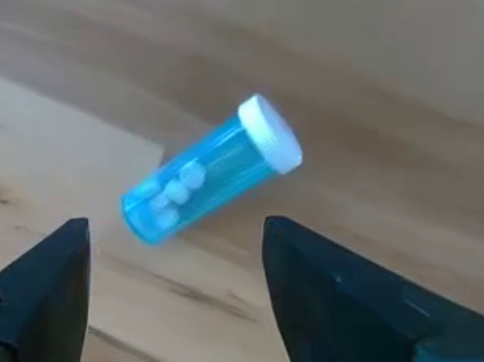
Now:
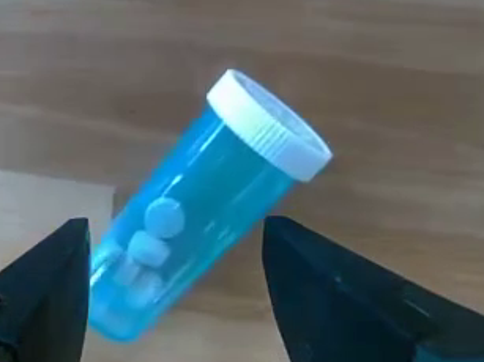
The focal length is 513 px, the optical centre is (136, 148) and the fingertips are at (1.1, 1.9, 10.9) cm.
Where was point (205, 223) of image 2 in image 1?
[214, 181]
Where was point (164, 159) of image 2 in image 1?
[200, 139]
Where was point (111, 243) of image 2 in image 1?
[154, 182]
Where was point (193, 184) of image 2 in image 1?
[214, 159]
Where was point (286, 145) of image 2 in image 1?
[277, 151]
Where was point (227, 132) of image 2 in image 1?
[243, 134]
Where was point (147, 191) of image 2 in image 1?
[184, 156]
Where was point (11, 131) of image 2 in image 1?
[104, 90]
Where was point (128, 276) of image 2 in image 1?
[160, 204]
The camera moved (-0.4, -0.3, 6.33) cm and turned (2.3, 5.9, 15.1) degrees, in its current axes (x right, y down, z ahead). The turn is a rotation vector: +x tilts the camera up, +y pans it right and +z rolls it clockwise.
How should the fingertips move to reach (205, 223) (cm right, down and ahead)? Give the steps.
Match in image 1: (214, 181)
Lens distortion: small
Without the rotation = (214, 181) rotated by (-2.3, -5.9, -15.1) degrees = (170, 187)
Shift in y = 187 - 223 = -36 px
Pixels from centre = 187 - 148 = 39 px
Depth = (focal length × move down - pixels from centre × move ahead) / shift = (513 × (-0.3) - 39 × 6.33) / (-36) = (-153.9 - 246.87) / (-36) = -400.77 / (-36) = 11.1 cm
Right of the camera = (x - centre x) × depth / focal length = (205 - 136) × 11.1 / 513 = 1.5 cm
Down from the camera = (y - centre y) × depth / focal length = (223 - 148) × 11.1 / 513 = 1.6 cm
From the fingertips = (right, down, depth) - fingertips = (1.5, 1.6, 11.1) - (1.1, 1.9, 10.9) = (0.4, -0.3, 0.2) cm
Between the fingers? yes
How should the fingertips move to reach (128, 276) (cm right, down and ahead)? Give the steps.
Match in image 1: (160, 204)
Lens distortion: small
Without the rotation = (160, 204) rotated by (-2.3, -5.9, -15.1) degrees = (124, 223)
Shift in y = 223 - 276 = -53 px
Pixels from centre = 223 - 148 = 75 px
Depth = (focal length × move down - pixels from centre × move ahead) / shift = (513 × (-0.3) - 75 × 6.33) / (-53) = (-153.9 - 474.75) / (-53) = -628.65 / (-53) = 11.9 cm
Right of the camera = (x - centre x) × depth / focal length = (128 - 136) × 11.9 / 513 = -0.2 cm
Down from the camera = (y - centre y) × depth / focal length = (276 - 148) × 11.9 / 513 = 3.0 cm
From the fingertips = (right, down, depth) - fingertips = (-0.2, 3.0, 11.9) - (1.1, 1.9, 10.9) = (-1.3, 1.1, 1.0) cm
Between the fingers? maybe
